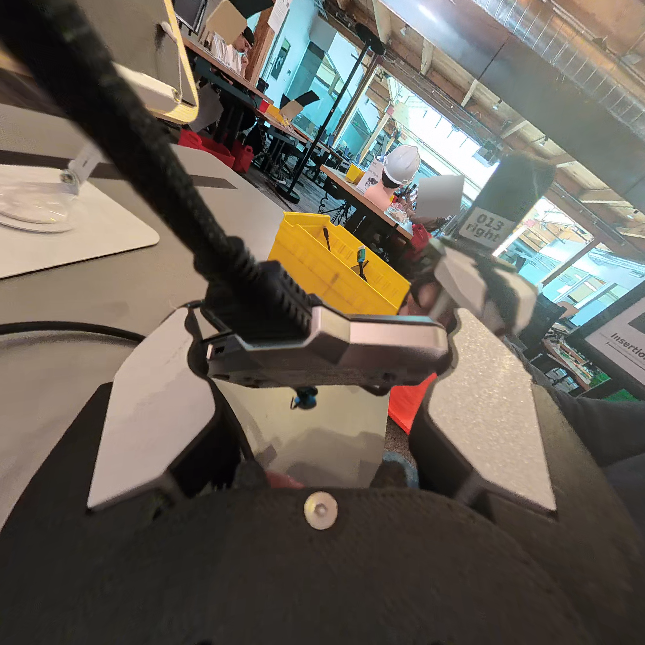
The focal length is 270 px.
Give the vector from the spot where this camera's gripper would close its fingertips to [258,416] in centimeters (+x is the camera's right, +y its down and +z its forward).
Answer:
(-6.7, 10.8, 13.7)

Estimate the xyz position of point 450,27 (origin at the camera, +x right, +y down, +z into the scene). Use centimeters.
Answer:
(148.6, -343.4, 314.5)

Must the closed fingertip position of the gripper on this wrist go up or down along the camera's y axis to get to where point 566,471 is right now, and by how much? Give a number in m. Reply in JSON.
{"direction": "down", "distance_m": 0.043}

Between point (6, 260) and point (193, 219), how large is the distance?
12.66 inches

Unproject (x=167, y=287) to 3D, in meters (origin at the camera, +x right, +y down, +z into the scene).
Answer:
(-0.193, -0.044, 0.337)

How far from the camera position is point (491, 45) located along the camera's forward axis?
10.113 feet

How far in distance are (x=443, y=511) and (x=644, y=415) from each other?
0.48 m

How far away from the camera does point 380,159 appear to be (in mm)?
2038

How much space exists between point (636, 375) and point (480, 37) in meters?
4.41

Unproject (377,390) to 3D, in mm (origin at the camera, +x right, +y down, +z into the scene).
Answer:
(41, 51, 203)

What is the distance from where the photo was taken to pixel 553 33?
2560 mm

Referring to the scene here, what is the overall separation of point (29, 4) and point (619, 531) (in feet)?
0.39

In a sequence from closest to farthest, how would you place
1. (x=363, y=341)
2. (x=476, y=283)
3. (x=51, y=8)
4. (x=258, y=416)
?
(x=51, y=8)
(x=363, y=341)
(x=476, y=283)
(x=258, y=416)

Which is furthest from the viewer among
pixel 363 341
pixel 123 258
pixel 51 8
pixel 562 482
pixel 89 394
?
pixel 123 258

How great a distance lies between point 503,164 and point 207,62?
2.59 m

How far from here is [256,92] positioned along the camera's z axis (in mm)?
2349

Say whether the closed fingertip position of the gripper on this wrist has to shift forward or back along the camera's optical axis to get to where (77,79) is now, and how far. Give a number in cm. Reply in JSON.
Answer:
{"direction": "back", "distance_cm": 10.6}

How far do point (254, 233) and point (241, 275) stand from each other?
57.3cm

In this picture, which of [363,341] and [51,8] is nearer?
[51,8]

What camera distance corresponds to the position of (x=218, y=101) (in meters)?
2.96

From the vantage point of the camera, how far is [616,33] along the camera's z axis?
2.63 m

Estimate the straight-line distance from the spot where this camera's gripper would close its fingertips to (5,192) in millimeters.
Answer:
386

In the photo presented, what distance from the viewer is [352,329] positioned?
0.09m

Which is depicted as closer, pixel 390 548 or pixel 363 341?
pixel 390 548

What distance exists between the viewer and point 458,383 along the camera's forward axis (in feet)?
0.26

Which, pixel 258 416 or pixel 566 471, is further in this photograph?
pixel 258 416

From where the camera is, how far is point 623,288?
467.2 cm
